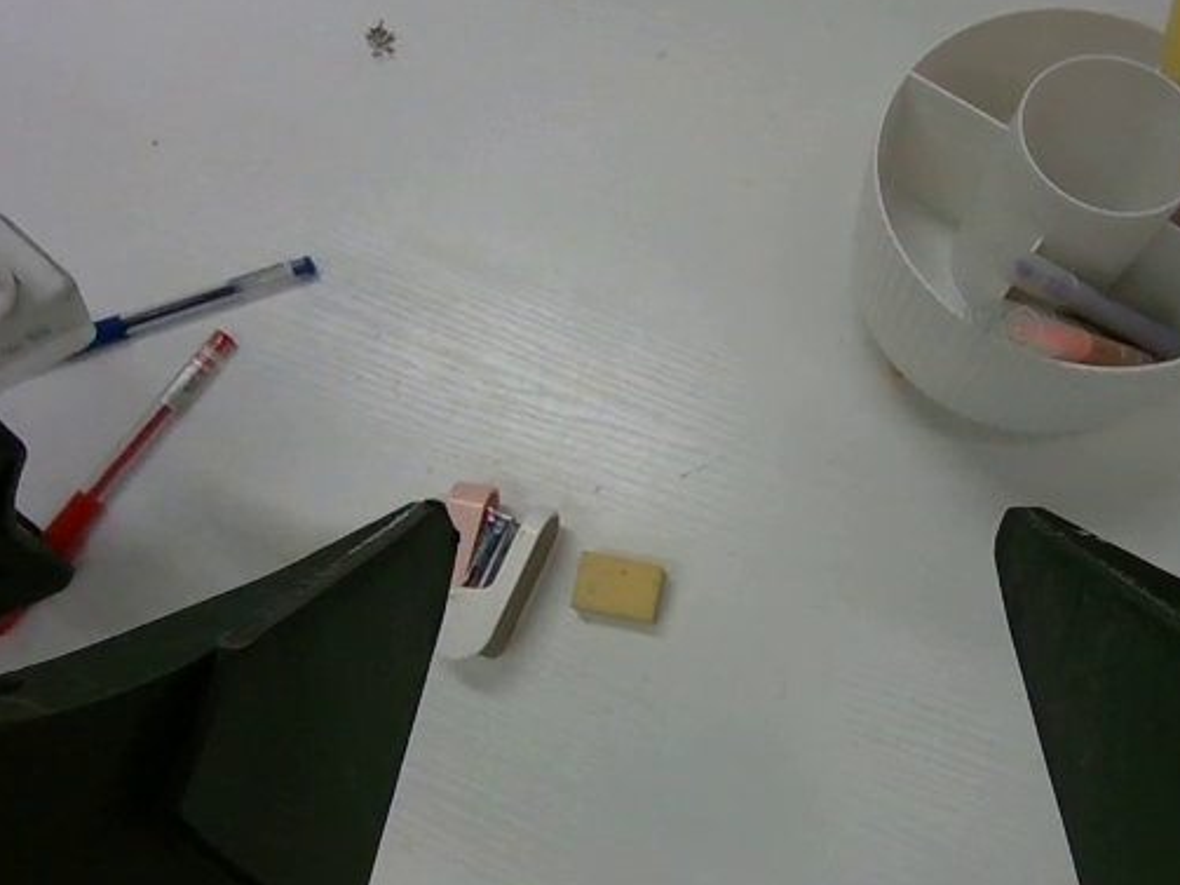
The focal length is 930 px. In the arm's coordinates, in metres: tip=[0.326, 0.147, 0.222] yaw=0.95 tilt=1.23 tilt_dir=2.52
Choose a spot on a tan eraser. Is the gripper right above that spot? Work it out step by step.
Tan eraser: pixel (615, 585)
Spot straight below the gripper: (726, 659)
Offset right in the picture ≈ -0.042 m
Offset up in the picture ≈ 0.026 m
Picture right, in the arm's axes = (cos(yaw), sin(yaw)) = (cos(0.95), sin(0.95)) = (0.582, 0.813)
Picture up, in the arm's axes = (-sin(yaw), cos(yaw)) = (-0.813, 0.582)
Move = offset right * picture right + offset up * picture up = -0.042 * (0.582, 0.813) + 0.026 * (-0.813, 0.582) = (-0.046, -0.019) m
Goal = tip + move = (0.326, 0.147) + (-0.046, -0.019) = (0.280, 0.128) m
Length of the move = sqrt((-0.046)^2 + (-0.019)^2) = 0.050 m
Lined up (within 0.02 m)? 0.050 >= 0.02, so no
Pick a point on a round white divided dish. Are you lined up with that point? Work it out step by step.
Round white divided dish: pixel (948, 116)
Spot straight below the gripper: (726, 659)
Offset right in the picture ≈ 0.078 m
Offset up in the picture ≈ 0.174 m
Picture right, in the arm's axes = (cos(yaw), sin(yaw)) = (cos(0.95), sin(0.95)) = (0.582, 0.813)
Picture up, in the arm's axes = (-sin(yaw), cos(yaw)) = (-0.813, 0.582)
Move = offset right * picture right + offset up * picture up = 0.078 * (0.582, 0.813) + 0.174 * (-0.813, 0.582) = (-0.096, 0.165) m
Goal = tip + move = (0.326, 0.147) + (-0.096, 0.165) = (0.230, 0.312) m
Length of the move = sqrt((-0.096)^2 + 0.165^2) = 0.191 m
Lined up (within 0.02 m)? 0.191 >= 0.02, so no
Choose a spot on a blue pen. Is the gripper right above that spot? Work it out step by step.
Blue pen: pixel (282, 275)
Spot straight below the gripper: (726, 659)
Offset right in the picture ≈ -0.196 m
Offset up in the picture ≈ 0.162 m
Picture right, in the arm's axes = (cos(yaw), sin(yaw)) = (cos(0.95), sin(0.95)) = (0.582, 0.813)
Picture up, in the arm's axes = (-sin(yaw), cos(yaw)) = (-0.813, 0.582)
Move = offset right * picture right + offset up * picture up = -0.196 * (0.582, 0.813) + 0.162 * (-0.813, 0.582) = (-0.246, -0.065) m
Goal = tip + move = (0.326, 0.147) + (-0.246, -0.065) = (0.080, 0.082) m
Length of the move = sqrt((-0.246)^2 + (-0.065)^2) = 0.254 m
Lined up (within 0.02 m)? 0.254 >= 0.02, so no
